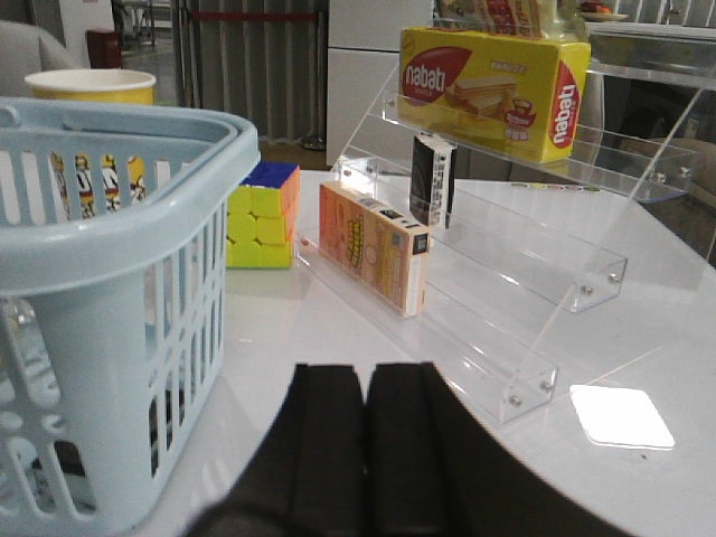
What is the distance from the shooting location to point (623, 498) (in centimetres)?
33.0

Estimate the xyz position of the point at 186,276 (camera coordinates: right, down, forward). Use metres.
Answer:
(-0.088, 0.011, 0.290)

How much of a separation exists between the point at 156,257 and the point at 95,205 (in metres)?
0.218

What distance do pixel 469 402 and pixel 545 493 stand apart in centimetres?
34.0

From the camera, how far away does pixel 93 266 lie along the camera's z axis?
19.3 cm

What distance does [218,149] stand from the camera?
0.304 meters

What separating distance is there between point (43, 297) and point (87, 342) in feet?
0.095

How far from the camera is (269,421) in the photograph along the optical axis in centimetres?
37.6

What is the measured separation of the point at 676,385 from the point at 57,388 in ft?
1.395

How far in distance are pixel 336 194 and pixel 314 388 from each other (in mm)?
453

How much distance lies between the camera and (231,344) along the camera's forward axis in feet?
1.494

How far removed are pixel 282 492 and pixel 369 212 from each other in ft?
1.423

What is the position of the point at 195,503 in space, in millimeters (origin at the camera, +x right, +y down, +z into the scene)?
(-91, 142, 318)

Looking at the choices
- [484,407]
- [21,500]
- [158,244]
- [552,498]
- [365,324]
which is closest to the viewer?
[552,498]

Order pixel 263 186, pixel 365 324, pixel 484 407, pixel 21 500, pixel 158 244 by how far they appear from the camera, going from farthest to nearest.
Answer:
pixel 263 186, pixel 365 324, pixel 484 407, pixel 21 500, pixel 158 244

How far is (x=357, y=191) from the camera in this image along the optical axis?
54.5 cm

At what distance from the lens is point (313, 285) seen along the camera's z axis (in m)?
0.552

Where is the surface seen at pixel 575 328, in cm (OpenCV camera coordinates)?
(20.0, 6.6, 50.2)

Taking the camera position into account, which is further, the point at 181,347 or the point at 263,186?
the point at 263,186

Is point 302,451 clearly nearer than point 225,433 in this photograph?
Yes

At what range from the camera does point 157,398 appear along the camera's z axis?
0.283 metres

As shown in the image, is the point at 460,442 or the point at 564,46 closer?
the point at 460,442

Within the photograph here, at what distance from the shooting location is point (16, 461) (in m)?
0.257
